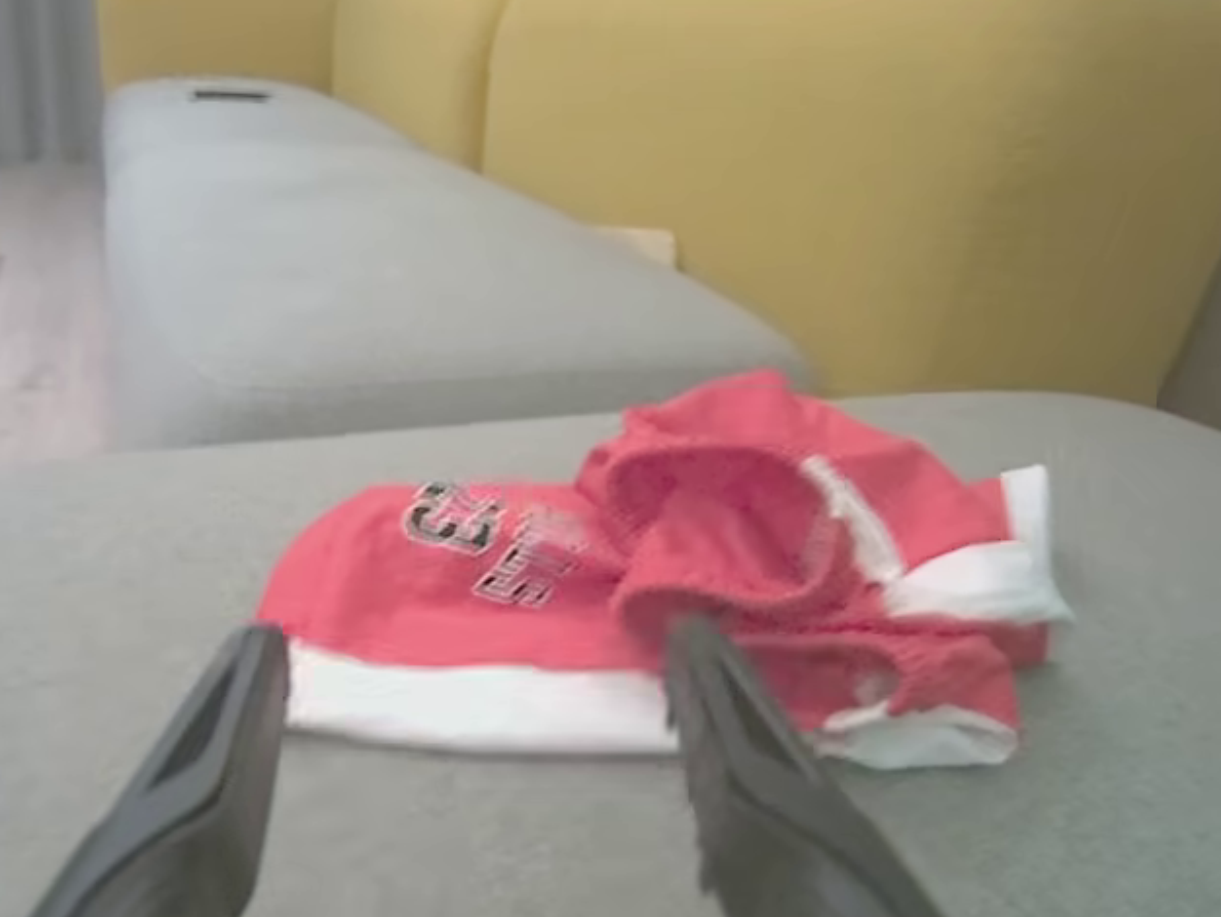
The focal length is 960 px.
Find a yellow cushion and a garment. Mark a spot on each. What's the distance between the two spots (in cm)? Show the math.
Yellow cushion: pixel (422, 4), depth ~ 190.1 cm
Garment: pixel (474, 599), depth ~ 32.9 cm
Gap across the image ~ 114.8 cm
Depth gap = 190.1 - 32.9 = 157.2 cm
Straight-line distance = sqrt(gap across the image**2 + depth gap**2) = sqrt(114.8**2 + 157.2**2) = 194.7 cm
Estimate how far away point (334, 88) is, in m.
2.681
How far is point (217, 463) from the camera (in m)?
0.448
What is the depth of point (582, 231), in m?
1.080
